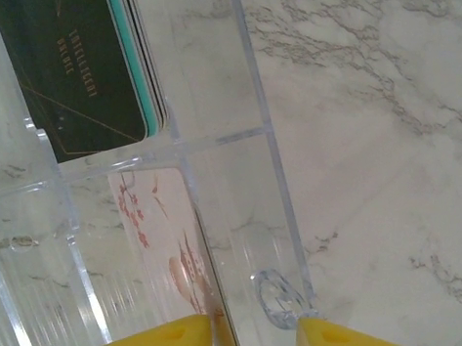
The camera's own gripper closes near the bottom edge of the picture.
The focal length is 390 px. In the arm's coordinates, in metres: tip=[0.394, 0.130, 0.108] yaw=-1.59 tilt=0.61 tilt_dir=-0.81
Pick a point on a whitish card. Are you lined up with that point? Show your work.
Whitish card: at (150, 233)
Spot straight below the gripper: (165, 261)
Error right in the picture ≈ -0.006 m
Error up in the picture ≈ 0.014 m
Picture right, in the arm's axes = (cos(yaw), sin(yaw)) = (cos(-1.59), sin(-1.59)) = (-0.019, -1.000)
Picture up, in the arm's axes = (-sin(yaw), cos(yaw)) = (1.000, -0.019)
Move = error right * picture right + error up * picture up = -0.006 * (-0.019, -1.000) + 0.014 * (1.000, -0.019) = (0.014, 0.006) m
New position = tip + move = (0.394, 0.130) + (0.014, 0.006) = (0.408, 0.136) m
Distance to move = sqrt(0.014^2 + 0.006^2) = 0.015 m
Lined up (within 0.02 m)? 0.015 < 0.02, so yes
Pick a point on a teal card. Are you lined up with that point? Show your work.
Teal card: at (144, 77)
Spot straight below the gripper: (165, 261)
Error right in the picture ≈ -0.026 m
Error up in the picture ≈ 0.059 m
Picture right, in the arm's axes = (cos(yaw), sin(yaw)) = (cos(-1.59), sin(-1.59)) = (-0.019, -1.000)
Picture up, in the arm's axes = (-sin(yaw), cos(yaw)) = (1.000, -0.019)
Move = error right * picture right + error up * picture up = -0.026 * (-0.019, -1.000) + 0.059 * (1.000, -0.019) = (0.059, 0.025) m
New position = tip + move = (0.394, 0.130) + (0.059, 0.025) = (0.453, 0.155) m
Distance to move = sqrt(0.059^2 + 0.025^2) = 0.064 m
Lined up (within 0.02 m)? 0.064 >= 0.02, so no
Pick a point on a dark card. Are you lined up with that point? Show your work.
Dark card: at (49, 47)
Spot straight below the gripper: (165, 261)
Error right in the picture ≈ -0.044 m
Error up in the picture ≈ 0.069 m
Picture right, in the arm's axes = (cos(yaw), sin(yaw)) = (cos(-1.59), sin(-1.59)) = (-0.019, -1.000)
Picture up, in the arm's axes = (-sin(yaw), cos(yaw)) = (1.000, -0.019)
Move = error right * picture right + error up * picture up = -0.044 * (-0.019, -1.000) + 0.069 * (1.000, -0.019) = (0.070, 0.043) m
New position = tip + move = (0.394, 0.130) + (0.070, 0.043) = (0.464, 0.173) m
Distance to move = sqrt(0.070^2 + 0.043^2) = 0.082 m
Lined up (within 0.02 m)? 0.082 >= 0.02, so no
